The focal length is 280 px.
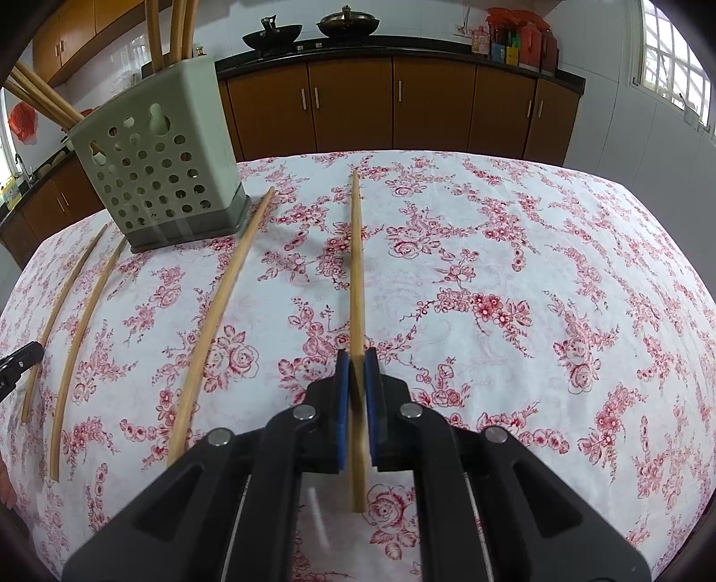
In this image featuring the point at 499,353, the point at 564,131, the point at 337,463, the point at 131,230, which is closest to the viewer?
the point at 337,463

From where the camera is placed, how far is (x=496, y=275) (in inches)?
6.50

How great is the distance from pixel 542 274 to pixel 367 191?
16.1 centimetres

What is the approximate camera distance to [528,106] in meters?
1.009

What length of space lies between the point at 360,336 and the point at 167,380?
0.372 feet

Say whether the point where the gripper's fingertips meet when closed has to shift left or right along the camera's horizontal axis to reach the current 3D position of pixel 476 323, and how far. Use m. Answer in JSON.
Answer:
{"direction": "right", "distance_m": 0.066}

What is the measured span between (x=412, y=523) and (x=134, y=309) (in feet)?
0.721

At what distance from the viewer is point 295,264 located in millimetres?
177

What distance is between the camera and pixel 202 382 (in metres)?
0.124

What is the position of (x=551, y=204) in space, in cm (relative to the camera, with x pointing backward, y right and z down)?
(-22.9, 20.9, -9.3)

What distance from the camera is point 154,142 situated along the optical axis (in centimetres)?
13.0

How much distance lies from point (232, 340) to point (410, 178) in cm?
21.4

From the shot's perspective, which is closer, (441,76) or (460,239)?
(460,239)

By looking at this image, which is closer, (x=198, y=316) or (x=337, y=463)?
(x=337, y=463)

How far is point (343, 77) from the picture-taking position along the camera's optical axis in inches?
37.17

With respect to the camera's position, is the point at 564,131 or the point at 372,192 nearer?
the point at 372,192

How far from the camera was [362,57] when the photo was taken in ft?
2.874

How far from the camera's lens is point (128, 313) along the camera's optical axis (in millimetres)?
154

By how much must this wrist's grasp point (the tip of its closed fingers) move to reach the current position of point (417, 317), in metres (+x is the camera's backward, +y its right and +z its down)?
(-0.018, 0.032, -0.023)

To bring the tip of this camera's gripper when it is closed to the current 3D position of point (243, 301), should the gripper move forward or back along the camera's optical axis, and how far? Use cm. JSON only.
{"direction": "forward", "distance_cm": 2.9}

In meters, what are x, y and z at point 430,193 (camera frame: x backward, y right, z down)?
(-0.232, 0.067, -0.089)

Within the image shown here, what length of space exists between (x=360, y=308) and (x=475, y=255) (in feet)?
0.302

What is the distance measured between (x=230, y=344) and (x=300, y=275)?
0.061 meters

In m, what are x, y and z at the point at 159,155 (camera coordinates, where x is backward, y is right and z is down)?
(-0.140, -0.139, -0.097)

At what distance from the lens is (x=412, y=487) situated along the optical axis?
9.2 centimetres

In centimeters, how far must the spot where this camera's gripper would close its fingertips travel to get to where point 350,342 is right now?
1.4

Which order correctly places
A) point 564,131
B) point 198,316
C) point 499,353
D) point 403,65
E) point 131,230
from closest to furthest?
point 499,353 < point 198,316 < point 131,230 < point 403,65 < point 564,131
